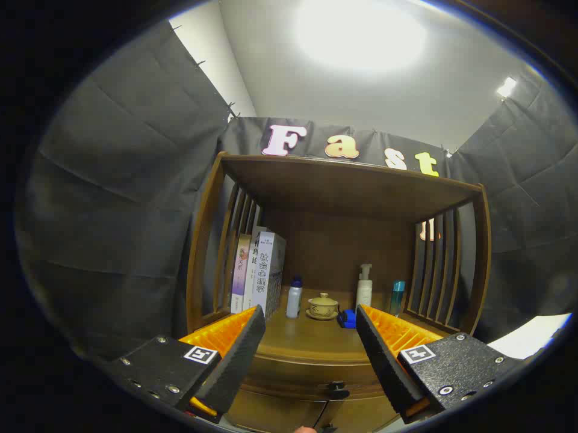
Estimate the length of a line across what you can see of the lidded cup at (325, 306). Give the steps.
Real span ≈ 8.0 cm
Edges: (307, 306), (338, 306)
Span in the image = 338 - 307 = 31 px
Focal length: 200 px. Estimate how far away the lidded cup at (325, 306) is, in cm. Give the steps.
Depth = focal length × real span / span in the image = 200 × 8.0 / 31 = 51.6 cm
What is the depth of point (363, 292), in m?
0.518
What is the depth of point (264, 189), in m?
0.477
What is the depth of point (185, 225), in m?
0.844
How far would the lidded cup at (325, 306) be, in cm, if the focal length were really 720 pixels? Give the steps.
Depth = focal length × real span / span in the image = 720 × 8.0 / 31 = 185.8 cm
